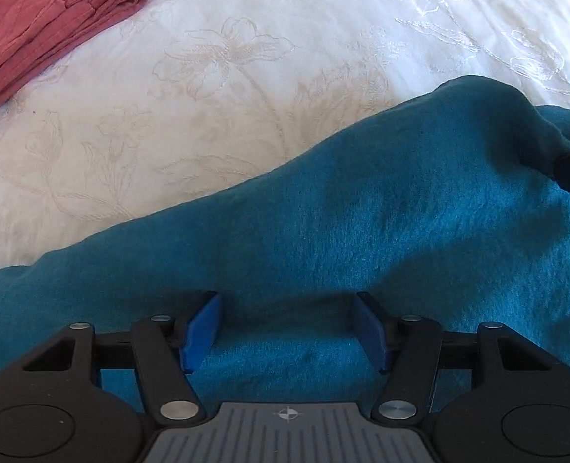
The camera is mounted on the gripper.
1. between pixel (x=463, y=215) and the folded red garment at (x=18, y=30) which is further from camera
The folded red garment at (x=18, y=30)
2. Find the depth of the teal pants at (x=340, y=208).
5.2 inches
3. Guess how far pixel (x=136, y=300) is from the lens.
4.9 inches
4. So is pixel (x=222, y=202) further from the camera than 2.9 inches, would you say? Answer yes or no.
Yes
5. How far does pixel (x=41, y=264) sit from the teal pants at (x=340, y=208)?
5.1 inches
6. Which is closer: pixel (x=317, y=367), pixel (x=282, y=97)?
Pixel (x=317, y=367)
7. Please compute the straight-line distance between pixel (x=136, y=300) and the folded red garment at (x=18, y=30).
10.5 inches
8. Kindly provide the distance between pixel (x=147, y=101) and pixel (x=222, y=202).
3.7 inches
